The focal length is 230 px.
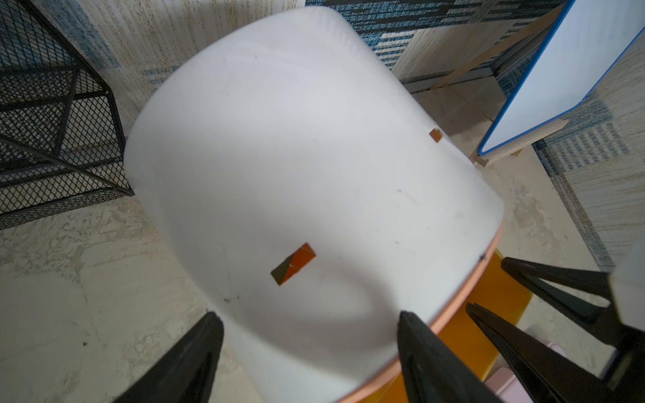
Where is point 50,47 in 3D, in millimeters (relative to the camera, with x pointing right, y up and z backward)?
(-235, 125, -201)

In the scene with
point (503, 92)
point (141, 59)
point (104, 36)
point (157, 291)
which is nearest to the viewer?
point (104, 36)

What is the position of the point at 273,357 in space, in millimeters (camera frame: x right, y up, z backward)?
(-17, -68, -101)

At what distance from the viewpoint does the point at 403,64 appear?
439 millimetres

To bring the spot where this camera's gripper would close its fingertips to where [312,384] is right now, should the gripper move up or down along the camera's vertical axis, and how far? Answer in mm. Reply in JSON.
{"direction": "down", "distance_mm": 26}

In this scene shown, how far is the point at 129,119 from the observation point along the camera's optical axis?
0.313m

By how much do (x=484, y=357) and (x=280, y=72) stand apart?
0.817ft

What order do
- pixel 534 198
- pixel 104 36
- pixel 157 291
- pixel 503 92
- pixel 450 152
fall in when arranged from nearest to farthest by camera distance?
1. pixel 450 152
2. pixel 104 36
3. pixel 157 291
4. pixel 534 198
5. pixel 503 92

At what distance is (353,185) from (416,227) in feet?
0.119

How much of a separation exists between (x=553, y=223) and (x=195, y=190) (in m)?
0.666

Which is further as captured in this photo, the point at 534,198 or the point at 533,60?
the point at 534,198

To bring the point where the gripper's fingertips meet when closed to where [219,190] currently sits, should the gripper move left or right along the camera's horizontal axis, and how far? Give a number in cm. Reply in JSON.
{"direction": "left", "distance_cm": 4.6}

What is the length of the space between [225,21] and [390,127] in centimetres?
23.4

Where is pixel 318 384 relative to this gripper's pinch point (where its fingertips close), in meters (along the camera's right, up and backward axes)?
(0.003, -0.026, -0.002)

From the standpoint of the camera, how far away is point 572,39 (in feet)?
0.863

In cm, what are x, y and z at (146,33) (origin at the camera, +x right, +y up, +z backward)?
(-17.0, 15.6, -23.1)

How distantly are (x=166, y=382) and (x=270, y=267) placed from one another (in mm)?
50

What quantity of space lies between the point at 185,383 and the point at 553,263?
637 millimetres

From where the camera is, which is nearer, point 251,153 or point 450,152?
point 251,153

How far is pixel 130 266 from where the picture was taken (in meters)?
0.288

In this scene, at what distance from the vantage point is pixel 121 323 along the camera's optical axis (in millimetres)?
271

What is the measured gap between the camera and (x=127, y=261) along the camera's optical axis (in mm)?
288

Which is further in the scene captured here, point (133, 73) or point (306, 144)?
point (133, 73)

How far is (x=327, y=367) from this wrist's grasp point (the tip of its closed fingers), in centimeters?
2.0

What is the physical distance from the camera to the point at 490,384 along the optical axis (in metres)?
0.338

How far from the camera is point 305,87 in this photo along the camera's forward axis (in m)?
0.126

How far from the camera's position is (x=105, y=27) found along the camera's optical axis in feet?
0.698
